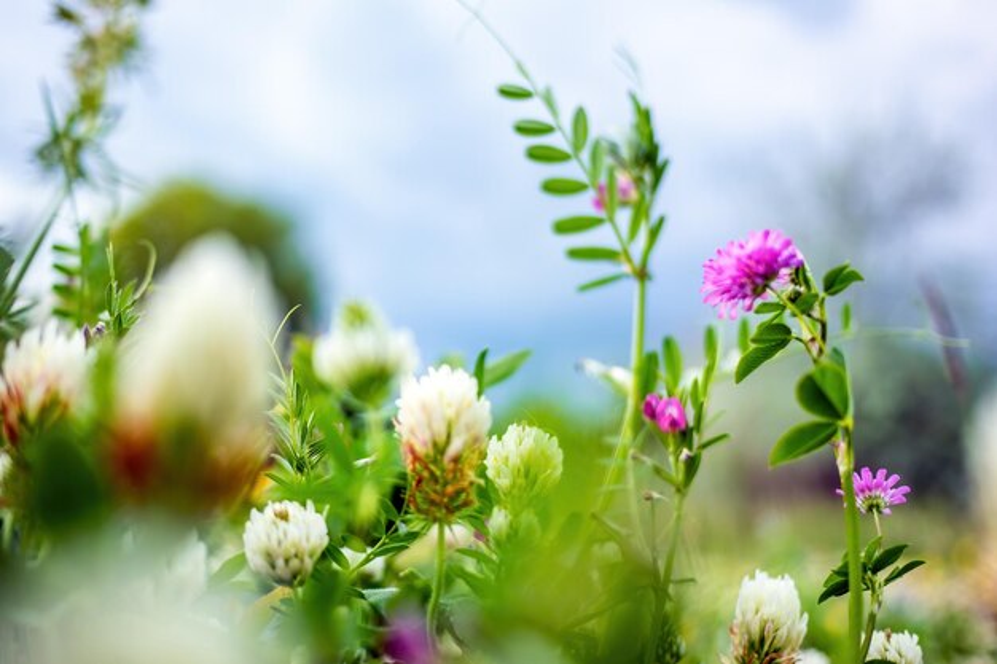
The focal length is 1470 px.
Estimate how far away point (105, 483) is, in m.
0.180
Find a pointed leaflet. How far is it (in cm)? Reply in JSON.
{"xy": [801, 441], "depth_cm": 25.4}
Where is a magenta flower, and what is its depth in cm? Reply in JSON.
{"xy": [747, 271], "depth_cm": 28.5}
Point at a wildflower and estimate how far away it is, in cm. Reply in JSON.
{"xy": [198, 379], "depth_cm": 17.0}
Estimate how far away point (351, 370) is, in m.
0.410
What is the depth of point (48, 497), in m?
0.179
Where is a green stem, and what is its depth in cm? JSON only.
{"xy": [631, 398], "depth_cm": 34.0}
